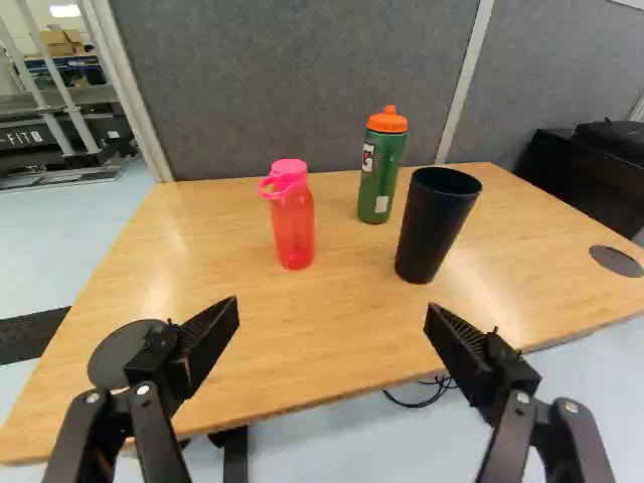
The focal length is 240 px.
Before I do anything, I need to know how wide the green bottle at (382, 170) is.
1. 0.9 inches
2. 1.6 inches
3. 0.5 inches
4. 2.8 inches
4
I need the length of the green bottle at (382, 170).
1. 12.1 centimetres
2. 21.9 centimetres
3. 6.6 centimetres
2
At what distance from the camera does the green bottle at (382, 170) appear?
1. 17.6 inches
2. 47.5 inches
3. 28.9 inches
1
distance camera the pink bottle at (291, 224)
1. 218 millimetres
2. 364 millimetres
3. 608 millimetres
2
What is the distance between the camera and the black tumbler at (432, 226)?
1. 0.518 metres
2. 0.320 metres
2
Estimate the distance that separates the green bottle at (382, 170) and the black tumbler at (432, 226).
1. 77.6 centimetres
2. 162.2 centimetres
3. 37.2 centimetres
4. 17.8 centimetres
4
